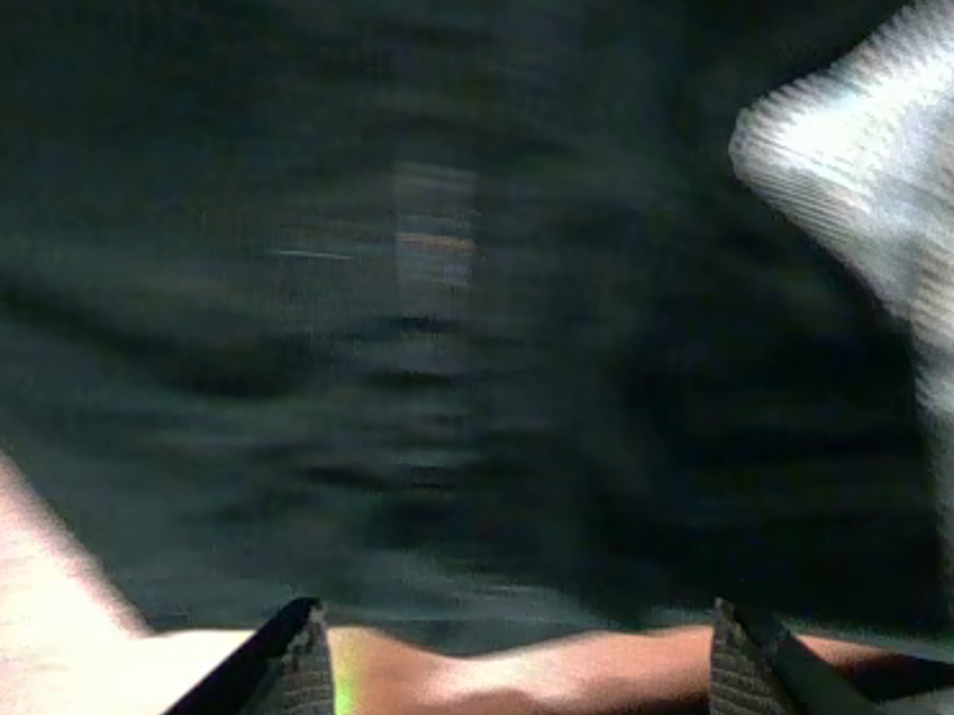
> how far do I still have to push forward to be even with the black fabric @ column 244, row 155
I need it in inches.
About 4.3 inches
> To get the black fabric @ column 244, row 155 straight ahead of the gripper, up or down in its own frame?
Up
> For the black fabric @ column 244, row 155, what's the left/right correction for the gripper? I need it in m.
Left: 0.062 meters
